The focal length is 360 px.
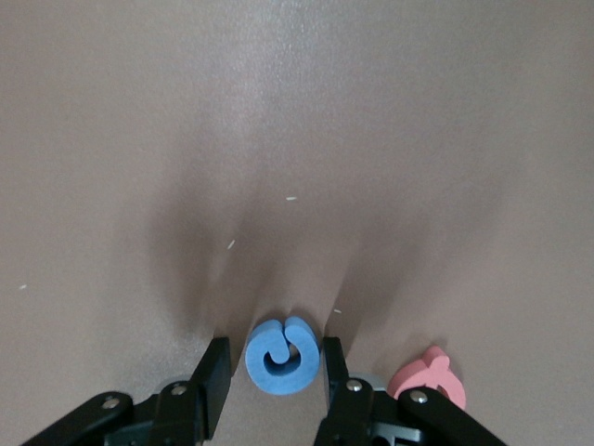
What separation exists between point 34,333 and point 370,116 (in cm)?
16.8

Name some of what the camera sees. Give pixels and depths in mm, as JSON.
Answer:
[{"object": "round blue letter", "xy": [280, 358], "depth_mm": 148}, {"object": "pink letter", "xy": [428, 376], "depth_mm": 157}]

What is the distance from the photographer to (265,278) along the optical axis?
15.3 cm

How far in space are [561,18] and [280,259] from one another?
0.486 feet

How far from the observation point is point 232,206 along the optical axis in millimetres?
147

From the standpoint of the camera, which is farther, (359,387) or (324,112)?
(324,112)

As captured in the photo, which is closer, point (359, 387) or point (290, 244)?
point (359, 387)

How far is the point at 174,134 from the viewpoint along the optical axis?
14.1 centimetres

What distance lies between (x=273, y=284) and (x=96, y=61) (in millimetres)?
112

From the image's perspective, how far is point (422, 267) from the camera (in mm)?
156

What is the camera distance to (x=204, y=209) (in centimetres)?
14.7

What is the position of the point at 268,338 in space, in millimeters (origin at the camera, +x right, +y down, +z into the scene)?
(-12, 46, 146)

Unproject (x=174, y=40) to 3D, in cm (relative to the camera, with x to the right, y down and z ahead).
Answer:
(-4.8, -7.0, 13.6)

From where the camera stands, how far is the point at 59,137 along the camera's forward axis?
0.458 ft

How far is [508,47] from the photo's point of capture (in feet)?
0.467

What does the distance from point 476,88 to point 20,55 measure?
0.177 m

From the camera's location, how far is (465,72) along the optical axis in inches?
5.64

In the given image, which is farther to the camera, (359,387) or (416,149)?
(416,149)
